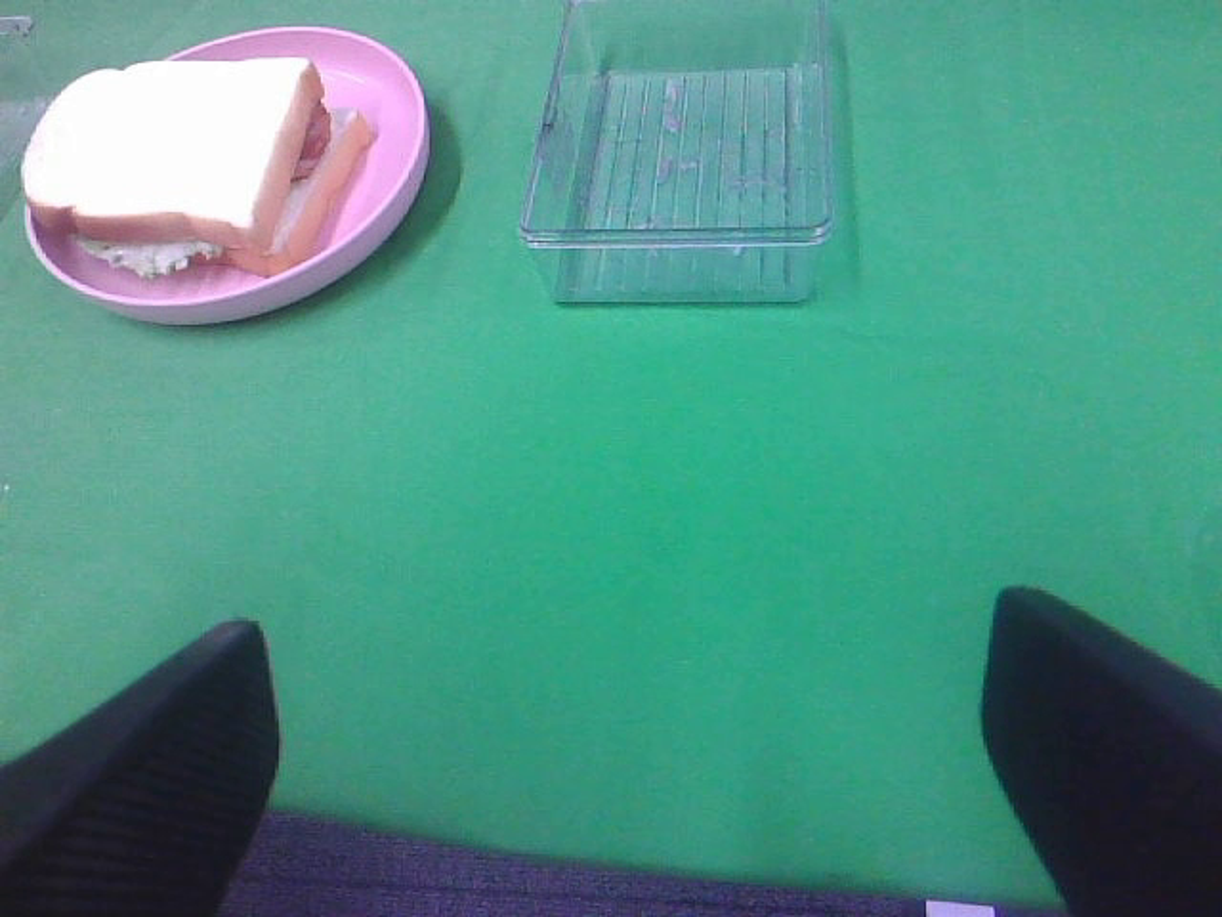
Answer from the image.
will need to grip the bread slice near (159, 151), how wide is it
Around 138 mm, I'd say.
